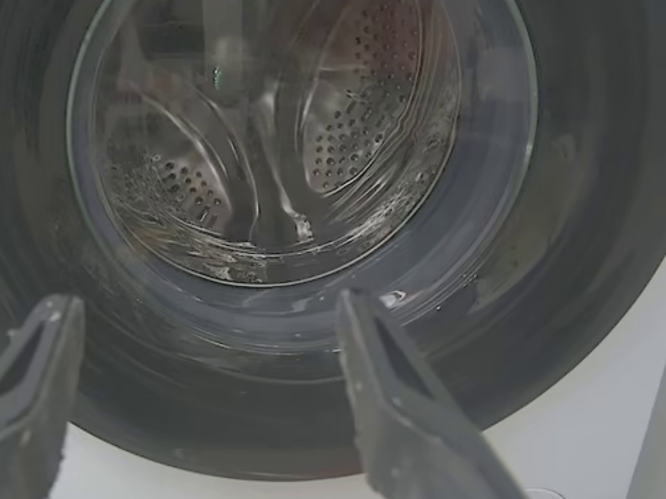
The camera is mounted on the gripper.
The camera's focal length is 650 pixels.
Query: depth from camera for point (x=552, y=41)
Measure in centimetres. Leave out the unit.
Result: 41.8
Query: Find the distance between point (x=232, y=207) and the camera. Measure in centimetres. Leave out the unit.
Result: 50.0
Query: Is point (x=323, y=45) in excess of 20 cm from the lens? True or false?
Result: true
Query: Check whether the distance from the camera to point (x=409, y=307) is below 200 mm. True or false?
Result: false
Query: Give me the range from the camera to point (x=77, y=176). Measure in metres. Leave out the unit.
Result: 0.420
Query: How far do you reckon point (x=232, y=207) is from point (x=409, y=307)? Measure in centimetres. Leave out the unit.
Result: 15.4
